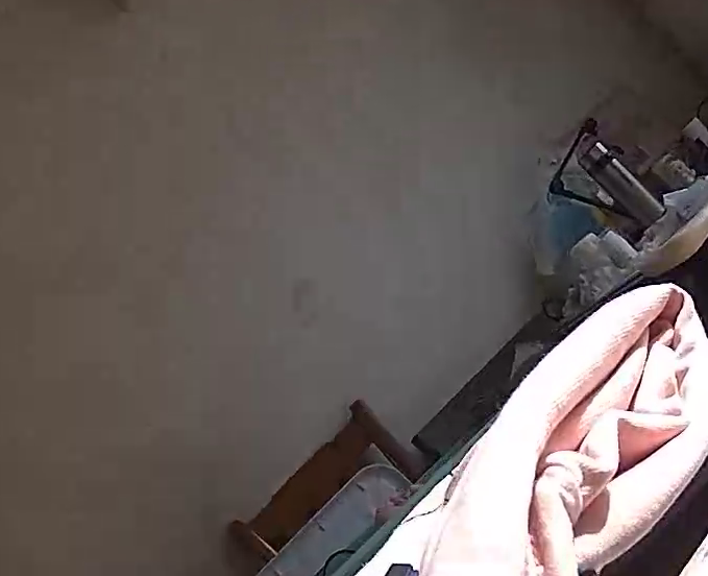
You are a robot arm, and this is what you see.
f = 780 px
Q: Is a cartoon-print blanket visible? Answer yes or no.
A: no
Q: Point to a pink garment, then give the depth in cm. Write "none" for anything that's not in the picture.
A: x=607, y=425, 15 centimetres
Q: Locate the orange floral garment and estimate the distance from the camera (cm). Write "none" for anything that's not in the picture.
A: none
Q: Work out how far the spot at x=382, y=500 is from the camera's viewpoint. [cm]
A: about 155 centimetres
